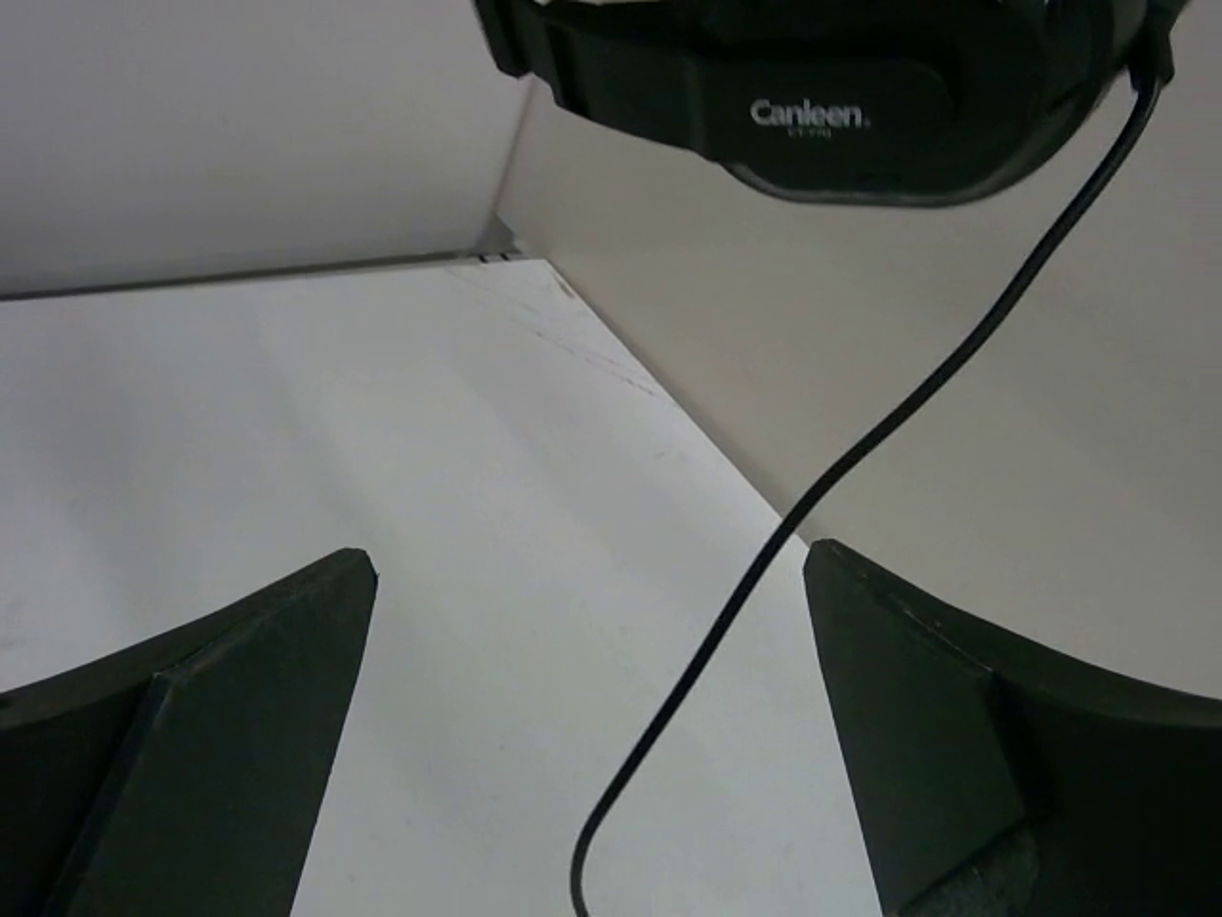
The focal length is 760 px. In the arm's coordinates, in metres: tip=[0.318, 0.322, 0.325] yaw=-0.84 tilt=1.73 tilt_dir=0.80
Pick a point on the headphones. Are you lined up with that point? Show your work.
Headphones: pixel (902, 104)
Going straight down, the gripper lands: below the image
Gap right in the image ≈ 0.034 m
Gap up in the image ≈ 0.058 m
Image right, in the arm's axes = (cos(yaw), sin(yaw)) = (cos(-0.84), sin(-0.84)) = (0.667, -0.745)
Image up, in the arm's axes = (-sin(yaw), cos(yaw)) = (0.745, 0.667)
Move = gap right × image right + gap up × image up = 0.034 × (0.667, -0.745) + 0.058 × (0.745, 0.667) = (0.066, 0.013) m
New position = tip + move = (0.318, 0.322) + (0.066, 0.013) = (0.384, 0.335) m
Length of the move = √(0.066² + 0.013²) = 0.067 m
Lined up (within 0.02 m)? 0.067 ≥ 0.02, so no
